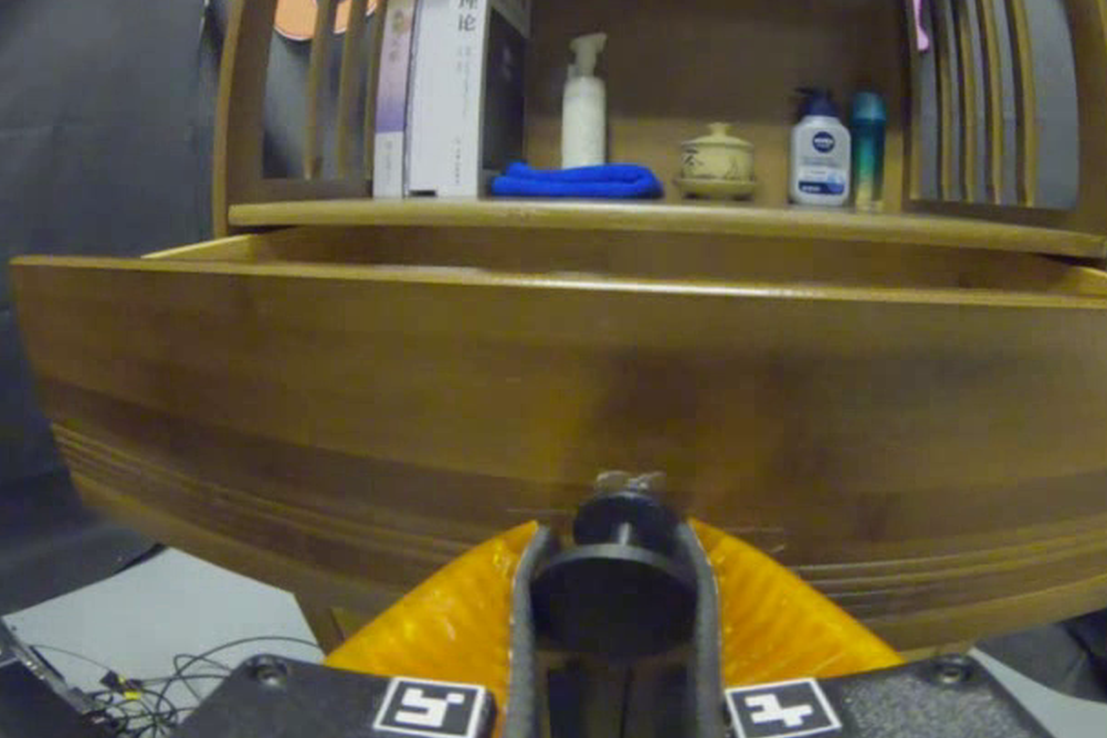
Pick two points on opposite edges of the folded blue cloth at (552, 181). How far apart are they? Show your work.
True span ≈ 14.0 cm
Edge pixels: (494, 181), (660, 181)
Span in pixels = 660 - 494 = 166 px
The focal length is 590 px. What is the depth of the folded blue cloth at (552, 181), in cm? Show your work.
Depth = focal length × true span / span in pixels = 590 × 14.0 / 166 = 49.8 cm
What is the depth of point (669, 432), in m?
0.139
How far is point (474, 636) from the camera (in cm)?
8.7
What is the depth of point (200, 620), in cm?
46.9
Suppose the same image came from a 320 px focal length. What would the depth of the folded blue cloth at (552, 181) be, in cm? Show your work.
Depth = focal length × true span / span in pixels = 320 × 14.0 / 166 = 27.0 cm
